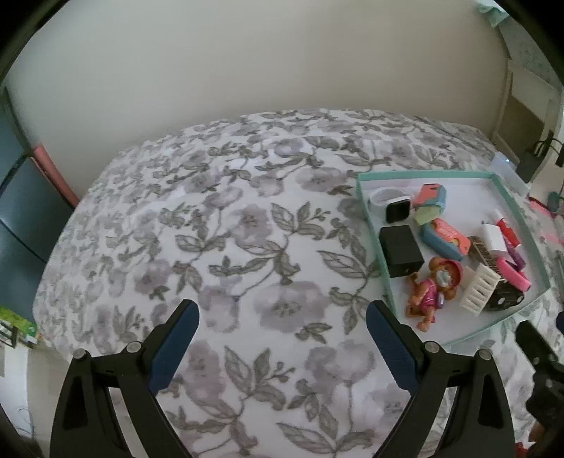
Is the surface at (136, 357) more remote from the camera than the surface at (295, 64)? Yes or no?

no

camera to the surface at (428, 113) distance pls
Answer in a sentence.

The depth at the surface at (428, 113) is 417 millimetres.

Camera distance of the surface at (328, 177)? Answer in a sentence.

The surface at (328, 177) sits 320 millimetres from the camera.

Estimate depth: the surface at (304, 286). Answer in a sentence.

The surface at (304, 286) lies at roughly 233 millimetres from the camera.

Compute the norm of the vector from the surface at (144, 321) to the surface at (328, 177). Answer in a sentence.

In the real scene, the surface at (144, 321) and the surface at (328, 177) are separated by 343 millimetres, point to point.

